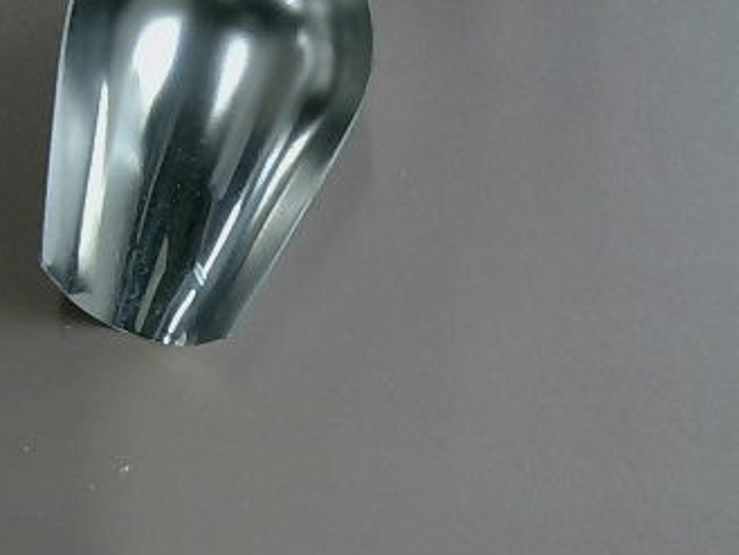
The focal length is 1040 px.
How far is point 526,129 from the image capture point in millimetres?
378

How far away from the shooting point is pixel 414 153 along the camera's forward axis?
0.374 meters

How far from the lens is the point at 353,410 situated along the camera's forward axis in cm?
36.5

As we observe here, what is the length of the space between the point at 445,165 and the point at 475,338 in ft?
0.204

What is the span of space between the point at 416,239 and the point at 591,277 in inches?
2.51

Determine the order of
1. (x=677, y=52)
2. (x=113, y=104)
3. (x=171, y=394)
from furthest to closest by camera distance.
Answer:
(x=677, y=52) > (x=171, y=394) > (x=113, y=104)

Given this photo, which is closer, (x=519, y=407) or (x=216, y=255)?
(x=216, y=255)

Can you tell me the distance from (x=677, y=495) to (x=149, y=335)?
0.195 m

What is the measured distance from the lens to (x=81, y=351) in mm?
358

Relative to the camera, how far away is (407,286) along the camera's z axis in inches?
14.58

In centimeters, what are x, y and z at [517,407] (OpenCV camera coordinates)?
(5.2, 4.6, 37.1)

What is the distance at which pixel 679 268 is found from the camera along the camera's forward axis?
38.0 cm

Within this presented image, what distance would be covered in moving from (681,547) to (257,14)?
23.6cm

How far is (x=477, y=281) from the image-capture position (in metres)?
0.373

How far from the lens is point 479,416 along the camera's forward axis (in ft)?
1.213

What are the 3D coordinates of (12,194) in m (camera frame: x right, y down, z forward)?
(-0.125, -0.029, 0.359)

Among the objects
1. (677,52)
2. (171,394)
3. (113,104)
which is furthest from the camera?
(677,52)

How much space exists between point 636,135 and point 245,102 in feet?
0.459

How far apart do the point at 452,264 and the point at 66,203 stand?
13.5 centimetres

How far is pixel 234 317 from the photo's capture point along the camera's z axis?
1.158ft

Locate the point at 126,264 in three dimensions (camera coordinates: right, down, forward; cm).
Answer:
(-8.2, -0.5, 34.6)

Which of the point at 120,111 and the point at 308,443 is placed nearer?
the point at 120,111

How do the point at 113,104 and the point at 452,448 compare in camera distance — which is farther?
the point at 452,448
